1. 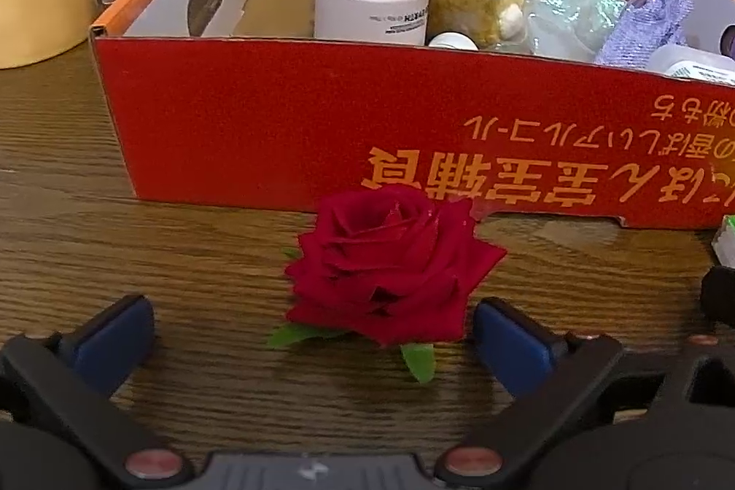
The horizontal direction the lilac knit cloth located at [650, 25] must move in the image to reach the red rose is left.
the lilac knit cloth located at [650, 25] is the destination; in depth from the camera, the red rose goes farther
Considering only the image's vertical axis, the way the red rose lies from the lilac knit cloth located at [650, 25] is down.
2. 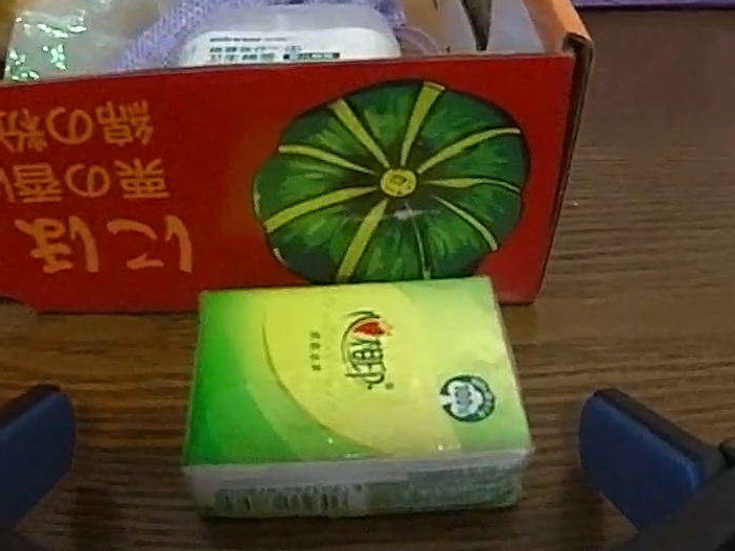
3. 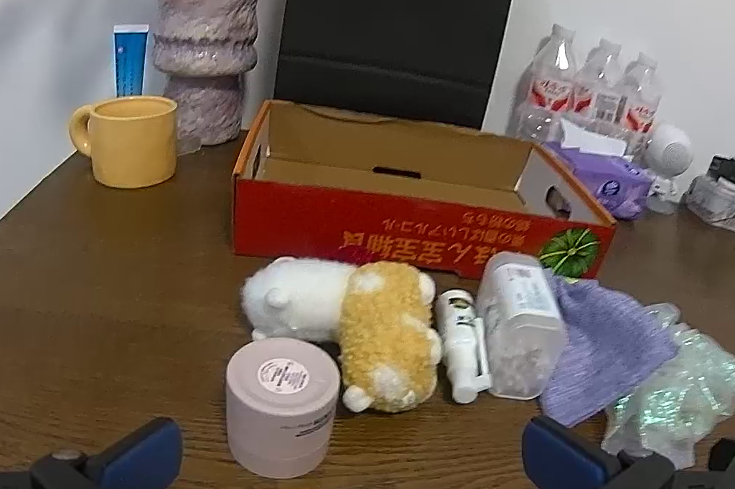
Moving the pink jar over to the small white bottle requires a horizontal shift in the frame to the right.
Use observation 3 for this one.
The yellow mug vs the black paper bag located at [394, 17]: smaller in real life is the yellow mug.
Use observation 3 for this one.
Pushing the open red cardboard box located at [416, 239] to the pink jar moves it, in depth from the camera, closer
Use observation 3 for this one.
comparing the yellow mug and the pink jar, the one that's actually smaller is the pink jar.
